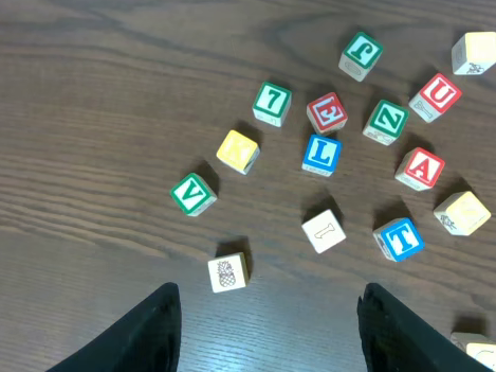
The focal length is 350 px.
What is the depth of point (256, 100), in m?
0.33
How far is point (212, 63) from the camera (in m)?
0.37
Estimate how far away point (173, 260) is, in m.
0.35
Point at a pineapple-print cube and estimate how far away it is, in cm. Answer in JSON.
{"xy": [227, 267], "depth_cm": 31.4}
